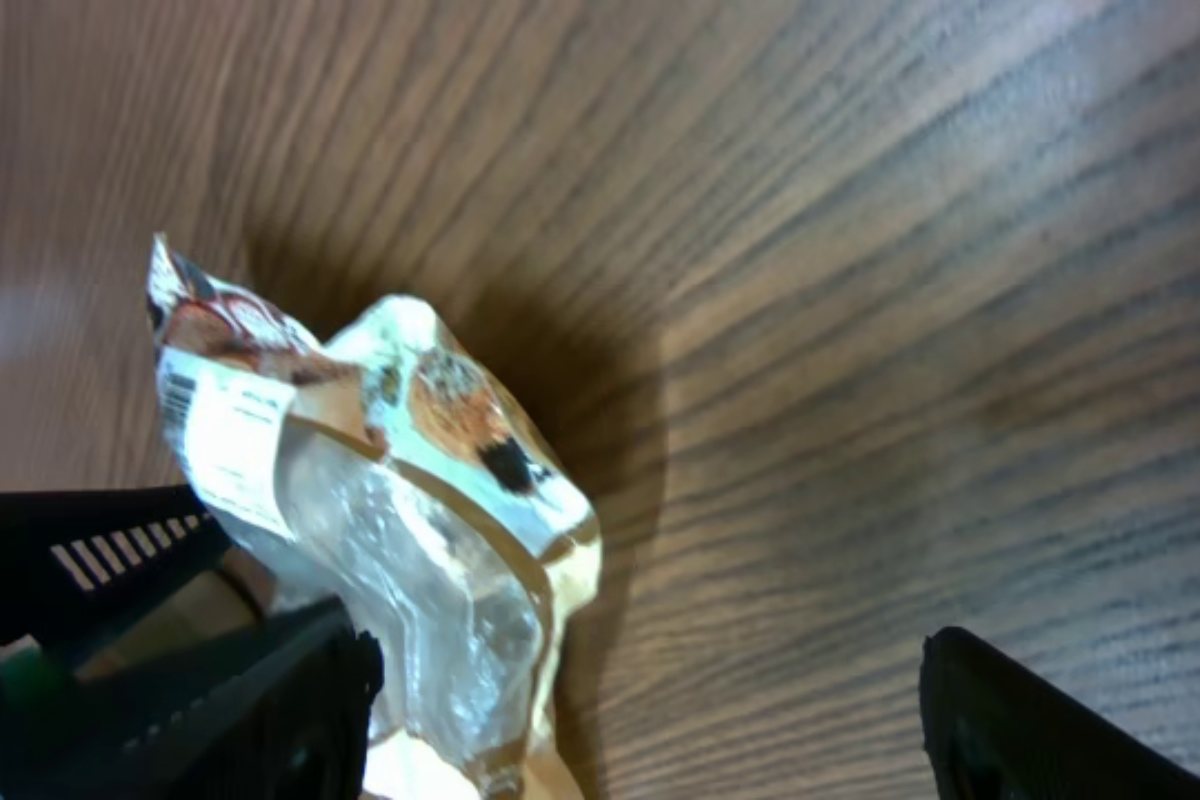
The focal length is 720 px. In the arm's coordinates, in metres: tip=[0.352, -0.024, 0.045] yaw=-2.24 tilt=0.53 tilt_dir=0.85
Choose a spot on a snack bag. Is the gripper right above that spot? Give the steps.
Snack bag: at (370, 465)
Going straight down, the gripper lands at: (805, 485)
Error right in the picture ≈ -0.076 m
Error up in the picture ≈ 0.001 m
Picture right, in the arm's axes = (cos(yaw), sin(yaw)) = (cos(-2.24), sin(-2.24)) = (-0.620, -0.784)
Picture up, in the arm's axes = (-sin(yaw), cos(yaw)) = (0.784, -0.620)
Move = error right × picture right + error up × picture up = -0.076 × (-0.620, -0.784) + 0.001 × (0.784, -0.620) = (0.048, 0.059) m
Target = tip + move = (0.352, -0.024) + (0.048, 0.059) = (0.400, 0.035) m
Length of the move = √(0.048² + 0.059²) = 0.076 m
Lined up (within 0.02 m)? 0.076 ≥ 0.02, so no
